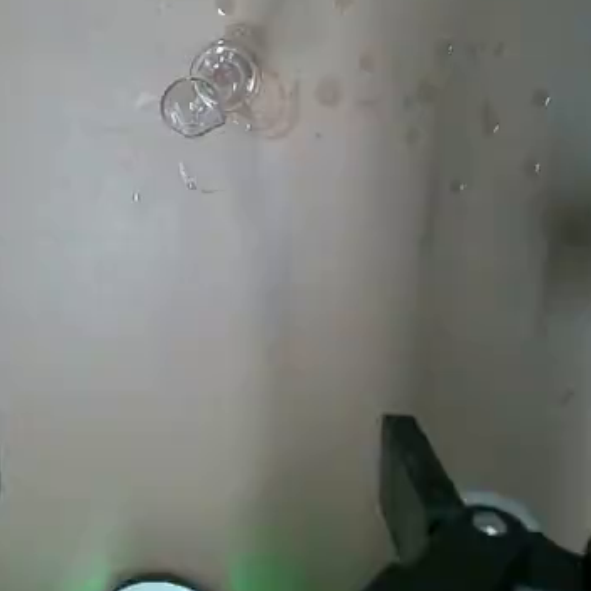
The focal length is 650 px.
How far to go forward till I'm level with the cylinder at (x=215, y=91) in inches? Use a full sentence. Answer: Moving straight along its axis, the tool tip reaches the level of the cylinder at (x=215, y=91) after 16.5 inches.
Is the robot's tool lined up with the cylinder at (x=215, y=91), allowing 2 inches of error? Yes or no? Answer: no
